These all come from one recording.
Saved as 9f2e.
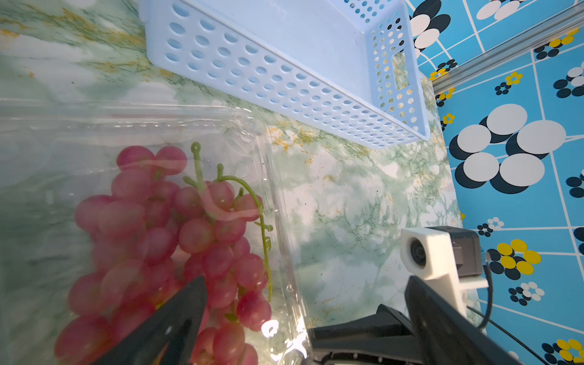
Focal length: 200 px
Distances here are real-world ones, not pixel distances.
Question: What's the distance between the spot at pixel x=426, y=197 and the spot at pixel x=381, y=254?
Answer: 21.1 cm

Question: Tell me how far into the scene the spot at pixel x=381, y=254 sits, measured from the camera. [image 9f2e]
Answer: 30.3 cm

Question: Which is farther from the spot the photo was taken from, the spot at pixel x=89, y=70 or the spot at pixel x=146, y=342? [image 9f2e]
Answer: the spot at pixel x=89, y=70

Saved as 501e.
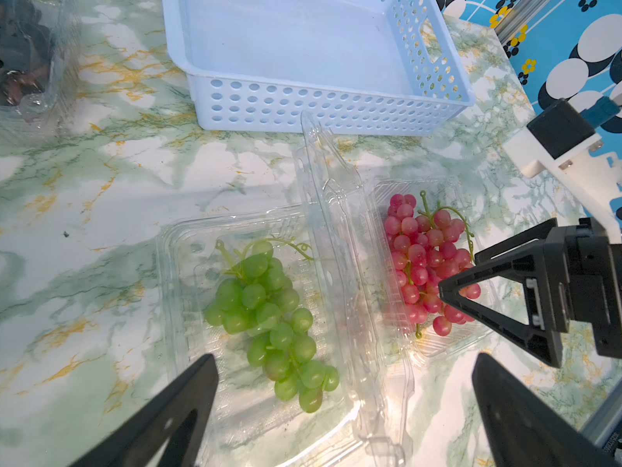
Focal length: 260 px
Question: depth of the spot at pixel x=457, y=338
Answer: 30.3 cm

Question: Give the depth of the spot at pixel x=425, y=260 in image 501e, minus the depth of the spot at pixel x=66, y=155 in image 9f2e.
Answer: 14.4 cm

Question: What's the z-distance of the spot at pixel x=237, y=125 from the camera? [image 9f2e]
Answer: 20.2 cm

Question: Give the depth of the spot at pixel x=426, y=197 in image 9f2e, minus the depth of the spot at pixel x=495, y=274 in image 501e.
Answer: 28.1 cm

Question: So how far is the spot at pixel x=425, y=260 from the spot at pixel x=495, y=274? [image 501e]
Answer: 11.2 cm

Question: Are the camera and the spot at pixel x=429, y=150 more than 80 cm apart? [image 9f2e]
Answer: no

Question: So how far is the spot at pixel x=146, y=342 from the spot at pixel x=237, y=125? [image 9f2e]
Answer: 16.6 cm

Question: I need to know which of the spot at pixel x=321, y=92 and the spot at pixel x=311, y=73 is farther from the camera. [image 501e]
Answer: the spot at pixel x=311, y=73

